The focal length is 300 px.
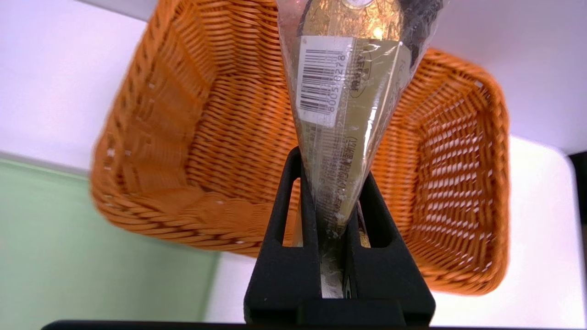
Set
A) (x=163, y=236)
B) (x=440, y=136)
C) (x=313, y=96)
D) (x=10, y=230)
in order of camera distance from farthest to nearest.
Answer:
(x=440, y=136)
(x=10, y=230)
(x=163, y=236)
(x=313, y=96)

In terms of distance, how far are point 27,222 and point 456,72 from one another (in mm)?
377

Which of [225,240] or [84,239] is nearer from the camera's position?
[225,240]

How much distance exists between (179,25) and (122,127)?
0.095 metres

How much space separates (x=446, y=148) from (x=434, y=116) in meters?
0.036

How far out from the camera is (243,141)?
27.4 centimetres

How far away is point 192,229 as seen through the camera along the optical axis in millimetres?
176

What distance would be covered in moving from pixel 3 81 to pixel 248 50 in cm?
21.7

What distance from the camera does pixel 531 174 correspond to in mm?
363

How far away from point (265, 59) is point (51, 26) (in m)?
0.209

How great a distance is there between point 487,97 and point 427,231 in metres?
0.131

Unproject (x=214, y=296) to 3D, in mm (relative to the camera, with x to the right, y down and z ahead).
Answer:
(-69, 110, 251)

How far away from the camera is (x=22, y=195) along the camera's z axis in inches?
9.32

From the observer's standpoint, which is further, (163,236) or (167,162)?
(167,162)

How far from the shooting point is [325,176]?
0.271 feet

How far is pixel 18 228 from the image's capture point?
0.230m

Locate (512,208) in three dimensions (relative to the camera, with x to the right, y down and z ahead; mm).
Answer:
(252, 49, 343)

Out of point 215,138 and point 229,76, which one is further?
point 229,76

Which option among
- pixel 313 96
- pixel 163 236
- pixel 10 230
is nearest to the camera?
pixel 313 96

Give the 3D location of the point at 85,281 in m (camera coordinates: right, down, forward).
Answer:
(-0.165, 0.090, 0.231)

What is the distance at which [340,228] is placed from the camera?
8.7cm

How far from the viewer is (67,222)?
0.239 meters

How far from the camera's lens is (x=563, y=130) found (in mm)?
346
